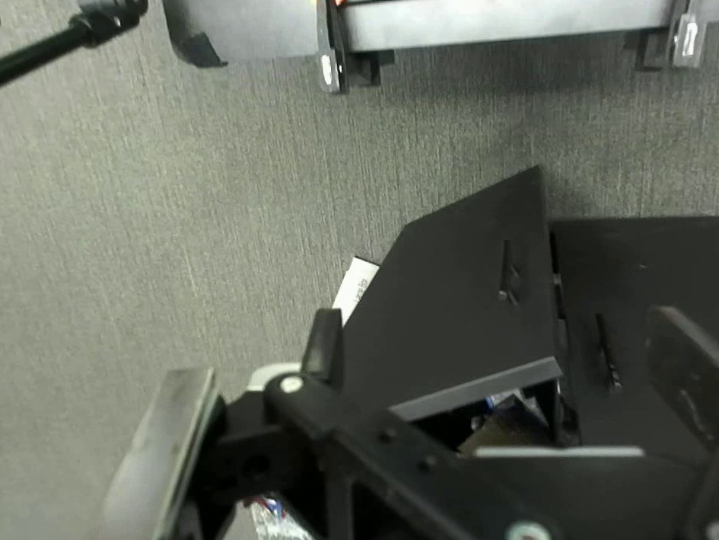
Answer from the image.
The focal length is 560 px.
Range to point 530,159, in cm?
119.9

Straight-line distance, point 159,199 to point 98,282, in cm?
35.9

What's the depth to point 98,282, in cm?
167.0

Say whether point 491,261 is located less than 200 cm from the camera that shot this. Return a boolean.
True

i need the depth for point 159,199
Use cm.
150.1

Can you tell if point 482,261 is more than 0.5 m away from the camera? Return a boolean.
True

